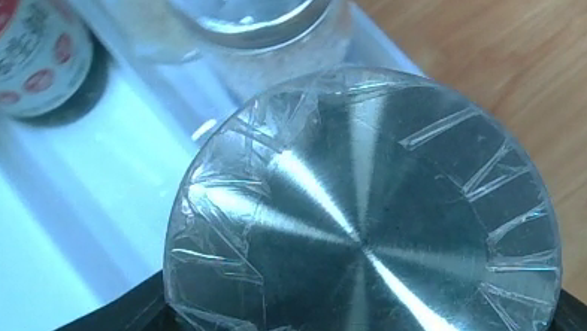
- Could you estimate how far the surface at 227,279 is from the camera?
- Approximately 106 millimetres.
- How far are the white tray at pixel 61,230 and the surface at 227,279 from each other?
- Approximately 268 millimetres.
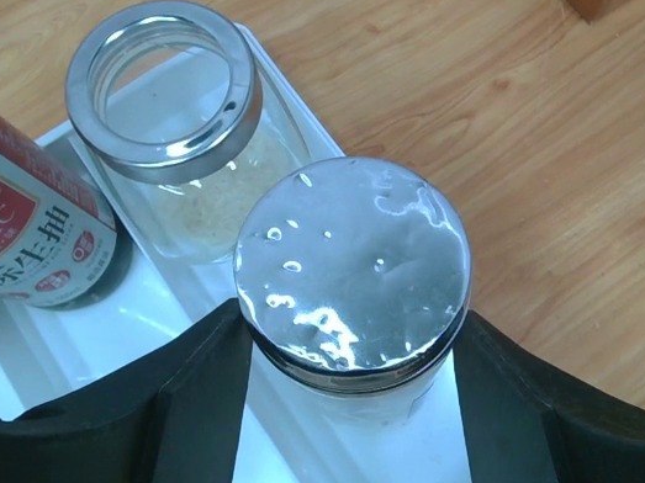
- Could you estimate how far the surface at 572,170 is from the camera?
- Approximately 289 millimetres.
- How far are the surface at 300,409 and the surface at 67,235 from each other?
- Approximately 132 millimetres.
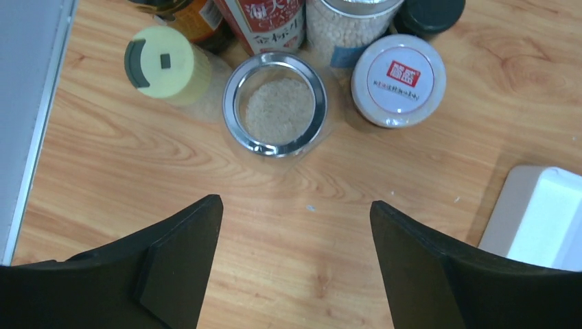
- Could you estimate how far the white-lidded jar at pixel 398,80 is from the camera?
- Approximately 195 millimetres.
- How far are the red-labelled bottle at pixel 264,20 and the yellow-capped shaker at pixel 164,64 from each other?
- Approximately 70 millimetres.
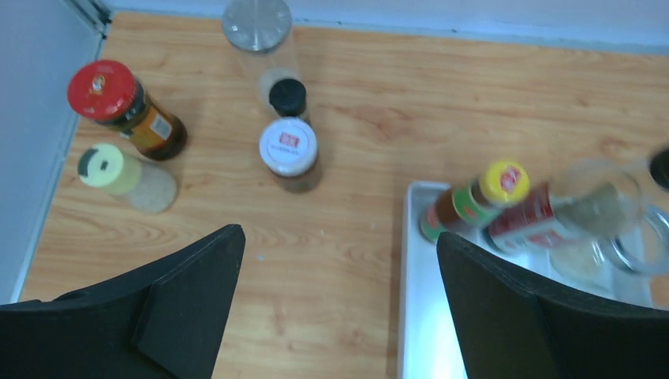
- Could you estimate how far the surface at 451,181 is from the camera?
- Approximately 446 millimetres.
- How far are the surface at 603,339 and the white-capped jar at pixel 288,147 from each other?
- Approximately 327 millimetres.
